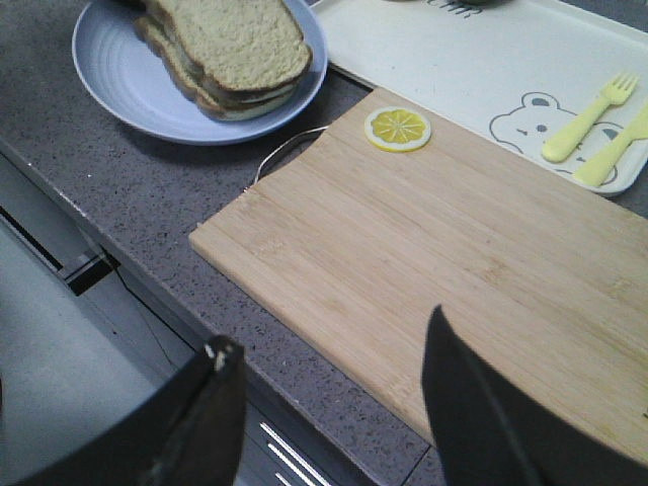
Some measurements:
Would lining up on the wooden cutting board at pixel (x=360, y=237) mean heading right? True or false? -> true
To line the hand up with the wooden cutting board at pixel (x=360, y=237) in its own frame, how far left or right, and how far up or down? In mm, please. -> It's 25 mm to the right and 62 mm down in the gripper's frame.
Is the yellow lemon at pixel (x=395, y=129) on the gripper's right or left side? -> The answer is right.
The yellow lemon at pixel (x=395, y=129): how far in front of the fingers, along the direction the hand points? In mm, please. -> 341 mm from the fingertips.
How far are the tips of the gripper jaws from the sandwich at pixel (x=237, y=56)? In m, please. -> About 0.383 m straight-line.
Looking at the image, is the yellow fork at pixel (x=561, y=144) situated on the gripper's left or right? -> It's right for the yellow fork at pixel (x=561, y=144).
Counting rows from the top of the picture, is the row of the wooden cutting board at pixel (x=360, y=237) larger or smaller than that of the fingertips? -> The row number is smaller for the wooden cutting board at pixel (x=360, y=237).
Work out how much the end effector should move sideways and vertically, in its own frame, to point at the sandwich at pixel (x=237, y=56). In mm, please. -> Aligning the claw with the sandwich at pixel (x=237, y=56) in the gripper's frame takes 79 mm to the left and 61 mm up.
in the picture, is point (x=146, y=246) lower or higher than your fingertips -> Point (x=146, y=246) is higher in the picture.
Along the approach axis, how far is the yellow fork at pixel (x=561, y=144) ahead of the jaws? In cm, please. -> Roughly 34.0 cm.
